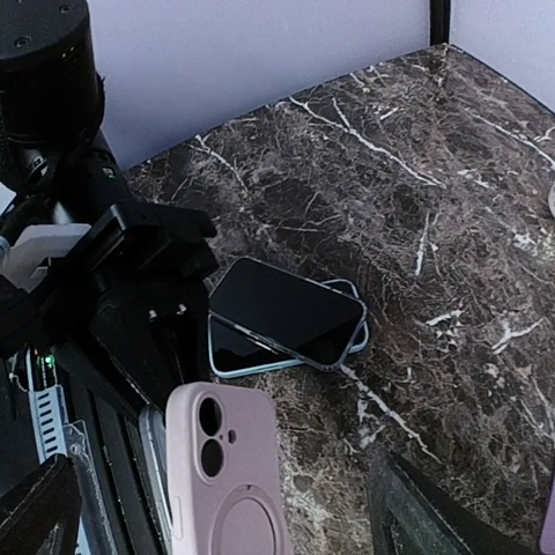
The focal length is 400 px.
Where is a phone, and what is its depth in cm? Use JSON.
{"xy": [286, 311], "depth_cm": 36.8}
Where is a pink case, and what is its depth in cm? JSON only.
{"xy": [229, 513], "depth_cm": 14.7}
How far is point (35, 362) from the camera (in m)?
0.45
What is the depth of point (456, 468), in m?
0.27
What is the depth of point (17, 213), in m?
0.14
